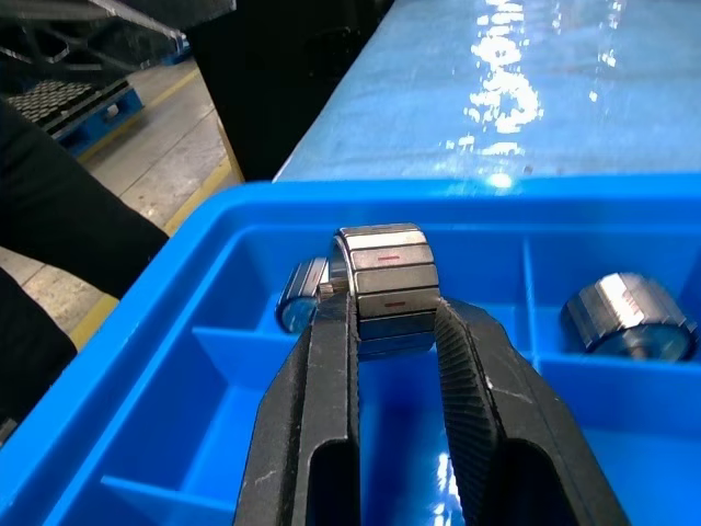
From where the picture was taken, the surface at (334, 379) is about 66 millimeters away.
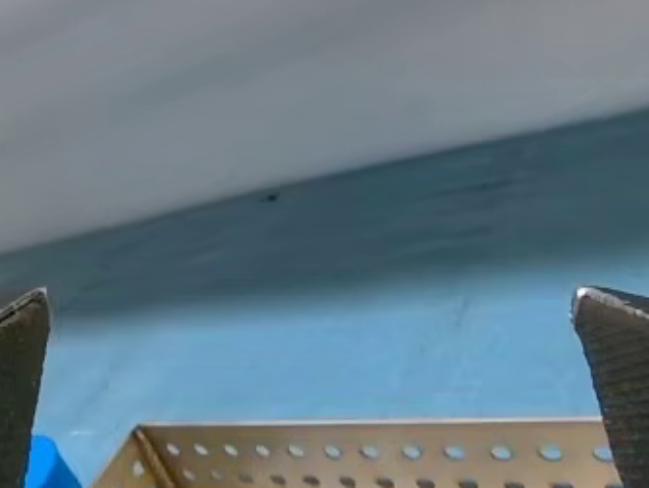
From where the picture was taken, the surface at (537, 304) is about 337 millimeters away.
